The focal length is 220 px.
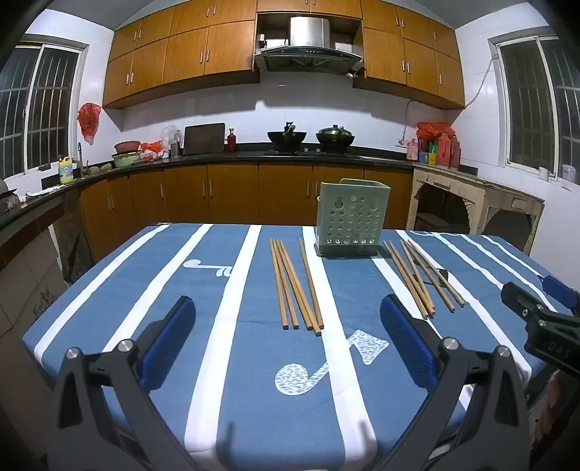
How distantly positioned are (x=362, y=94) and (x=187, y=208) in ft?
6.29

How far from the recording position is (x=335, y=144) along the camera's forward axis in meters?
1.66

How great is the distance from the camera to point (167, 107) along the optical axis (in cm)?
178.0

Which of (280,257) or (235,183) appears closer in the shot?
(280,257)

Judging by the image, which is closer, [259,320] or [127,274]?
[259,320]

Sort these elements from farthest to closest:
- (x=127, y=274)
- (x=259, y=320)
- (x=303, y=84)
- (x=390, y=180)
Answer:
1. (x=303, y=84)
2. (x=390, y=180)
3. (x=127, y=274)
4. (x=259, y=320)

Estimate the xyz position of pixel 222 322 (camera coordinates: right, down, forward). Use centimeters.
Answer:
(-8.5, 10.9, 25.8)

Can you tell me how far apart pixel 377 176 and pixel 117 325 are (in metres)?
1.68

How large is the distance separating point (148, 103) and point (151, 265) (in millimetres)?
2406

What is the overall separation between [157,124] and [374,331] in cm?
254.5

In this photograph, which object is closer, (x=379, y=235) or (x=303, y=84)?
(x=379, y=235)

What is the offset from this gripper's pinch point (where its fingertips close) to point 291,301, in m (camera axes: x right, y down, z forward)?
(0.003, 0.055, 0.169)

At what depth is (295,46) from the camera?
4.011ft

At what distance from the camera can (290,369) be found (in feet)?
0.66

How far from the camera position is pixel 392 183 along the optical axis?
1.54 metres

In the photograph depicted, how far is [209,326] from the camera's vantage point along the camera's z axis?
248 mm

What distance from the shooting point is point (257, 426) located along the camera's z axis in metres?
0.14

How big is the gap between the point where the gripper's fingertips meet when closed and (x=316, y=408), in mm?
127

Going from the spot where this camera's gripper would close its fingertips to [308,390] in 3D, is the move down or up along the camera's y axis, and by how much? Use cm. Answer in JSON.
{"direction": "down", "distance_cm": 11.3}

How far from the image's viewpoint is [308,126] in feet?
6.24

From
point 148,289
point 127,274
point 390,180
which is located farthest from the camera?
point 390,180

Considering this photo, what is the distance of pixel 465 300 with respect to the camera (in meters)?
0.28

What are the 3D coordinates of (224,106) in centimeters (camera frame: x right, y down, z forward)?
(-62.9, -125.1, 181.8)

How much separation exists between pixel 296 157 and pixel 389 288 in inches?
51.66

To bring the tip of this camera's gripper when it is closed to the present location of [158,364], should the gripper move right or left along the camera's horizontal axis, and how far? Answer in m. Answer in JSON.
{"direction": "left", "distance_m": 0.048}

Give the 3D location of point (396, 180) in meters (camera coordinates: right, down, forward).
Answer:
(0.814, -0.427, 1.528)

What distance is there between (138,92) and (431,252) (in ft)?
7.92
